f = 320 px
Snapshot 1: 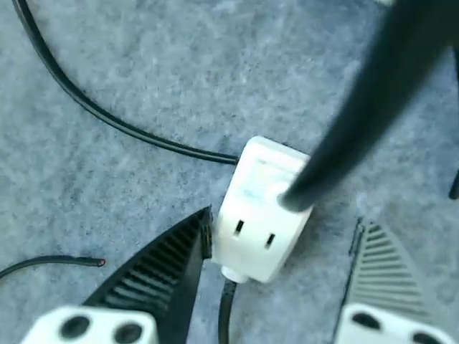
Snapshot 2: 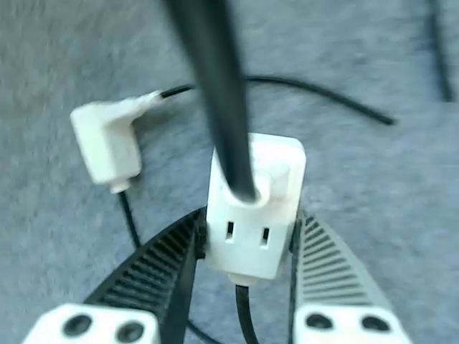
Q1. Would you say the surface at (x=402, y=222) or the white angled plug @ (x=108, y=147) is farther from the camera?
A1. the white angled plug @ (x=108, y=147)

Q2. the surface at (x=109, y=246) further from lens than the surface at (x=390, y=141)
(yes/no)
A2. yes

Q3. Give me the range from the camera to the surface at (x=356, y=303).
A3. 8.0 cm

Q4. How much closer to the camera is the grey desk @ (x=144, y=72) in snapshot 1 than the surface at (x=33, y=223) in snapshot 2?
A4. 14.7 cm

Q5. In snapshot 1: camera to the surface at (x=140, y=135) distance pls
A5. 13.8 cm

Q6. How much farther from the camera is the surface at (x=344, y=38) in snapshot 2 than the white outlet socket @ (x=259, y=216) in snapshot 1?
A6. 4.1 cm

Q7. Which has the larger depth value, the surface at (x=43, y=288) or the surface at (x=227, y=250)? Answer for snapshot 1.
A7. the surface at (x=43, y=288)

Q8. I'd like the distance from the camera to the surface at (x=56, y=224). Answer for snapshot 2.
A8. 26.5 cm

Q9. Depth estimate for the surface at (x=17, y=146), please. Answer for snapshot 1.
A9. 15.9 cm

